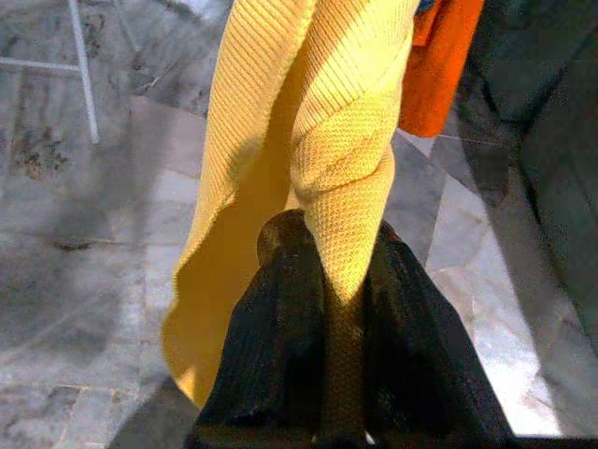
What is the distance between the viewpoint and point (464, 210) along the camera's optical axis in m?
0.93

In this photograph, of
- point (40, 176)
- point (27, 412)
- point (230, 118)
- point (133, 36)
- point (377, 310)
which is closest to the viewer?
point (377, 310)

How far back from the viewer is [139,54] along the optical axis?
1155 mm

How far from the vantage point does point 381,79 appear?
7.0 centimetres

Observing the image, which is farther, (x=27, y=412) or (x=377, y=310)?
(x=27, y=412)

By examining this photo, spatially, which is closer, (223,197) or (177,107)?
(223,197)

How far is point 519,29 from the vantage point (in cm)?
93.9

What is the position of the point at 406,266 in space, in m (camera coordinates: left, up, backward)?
(-0.019, -0.008, -0.067)

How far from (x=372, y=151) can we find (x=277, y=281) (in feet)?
0.10

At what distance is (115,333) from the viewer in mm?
732

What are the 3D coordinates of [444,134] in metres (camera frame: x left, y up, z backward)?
(-0.411, 0.242, -1.053)

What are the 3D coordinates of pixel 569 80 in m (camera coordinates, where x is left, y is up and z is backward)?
(-0.597, 0.307, -0.823)

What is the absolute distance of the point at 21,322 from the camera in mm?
733

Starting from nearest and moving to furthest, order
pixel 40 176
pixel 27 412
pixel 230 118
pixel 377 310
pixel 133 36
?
pixel 377 310
pixel 230 118
pixel 27 412
pixel 40 176
pixel 133 36

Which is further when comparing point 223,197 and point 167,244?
point 167,244

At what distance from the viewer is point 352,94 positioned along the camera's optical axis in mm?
69

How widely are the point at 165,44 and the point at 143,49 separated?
71 mm

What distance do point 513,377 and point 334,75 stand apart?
2.844 feet

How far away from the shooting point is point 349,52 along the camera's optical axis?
0.221 feet

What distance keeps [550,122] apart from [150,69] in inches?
42.48

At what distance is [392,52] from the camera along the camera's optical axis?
7.1cm

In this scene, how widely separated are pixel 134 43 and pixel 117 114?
1.064 ft

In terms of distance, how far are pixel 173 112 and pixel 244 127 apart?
1.04m
